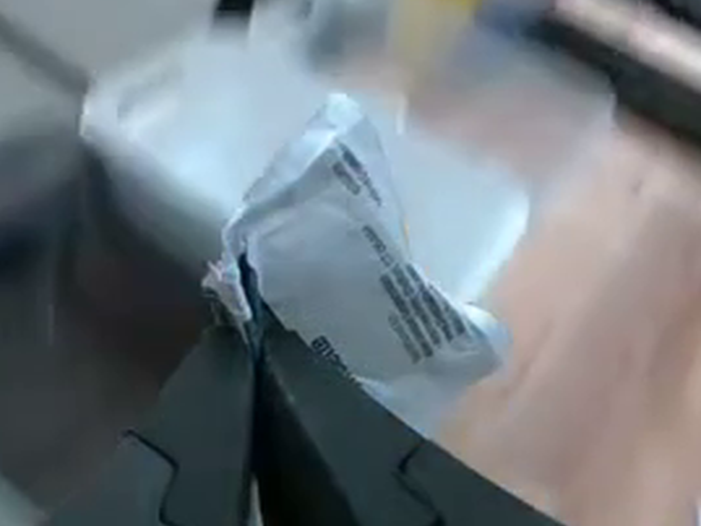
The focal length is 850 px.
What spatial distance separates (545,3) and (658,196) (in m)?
0.154

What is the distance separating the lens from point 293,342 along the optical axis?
0.103m

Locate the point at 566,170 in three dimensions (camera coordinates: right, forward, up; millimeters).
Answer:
(143, 612, 64)

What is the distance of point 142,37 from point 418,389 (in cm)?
206.5

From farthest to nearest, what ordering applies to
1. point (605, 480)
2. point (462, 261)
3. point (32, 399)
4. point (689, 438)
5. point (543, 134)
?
point (543, 134) > point (689, 438) > point (605, 480) > point (462, 261) > point (32, 399)

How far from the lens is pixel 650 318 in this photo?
535 mm

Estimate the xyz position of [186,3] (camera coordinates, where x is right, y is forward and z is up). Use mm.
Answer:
(-438, 2193, 692)

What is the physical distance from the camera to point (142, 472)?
2.66 inches

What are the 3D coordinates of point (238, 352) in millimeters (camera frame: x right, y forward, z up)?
(-13, 97, -10)

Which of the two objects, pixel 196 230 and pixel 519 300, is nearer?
pixel 196 230

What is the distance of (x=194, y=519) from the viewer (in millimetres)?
61

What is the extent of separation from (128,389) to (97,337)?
0.032m

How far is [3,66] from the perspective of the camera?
5.898 ft

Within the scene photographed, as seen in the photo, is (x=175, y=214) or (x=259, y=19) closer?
(x=175, y=214)

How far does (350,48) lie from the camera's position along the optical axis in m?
0.615

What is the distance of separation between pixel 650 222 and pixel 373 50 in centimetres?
22.2

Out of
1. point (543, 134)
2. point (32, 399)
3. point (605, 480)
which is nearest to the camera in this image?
point (32, 399)

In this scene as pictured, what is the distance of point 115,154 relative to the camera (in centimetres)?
36.2

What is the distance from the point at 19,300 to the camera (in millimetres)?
383

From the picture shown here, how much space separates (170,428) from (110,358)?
32.1 centimetres

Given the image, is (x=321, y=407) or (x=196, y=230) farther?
(x=196, y=230)

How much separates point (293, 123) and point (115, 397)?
18.8 cm

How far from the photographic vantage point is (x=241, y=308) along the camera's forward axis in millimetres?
103
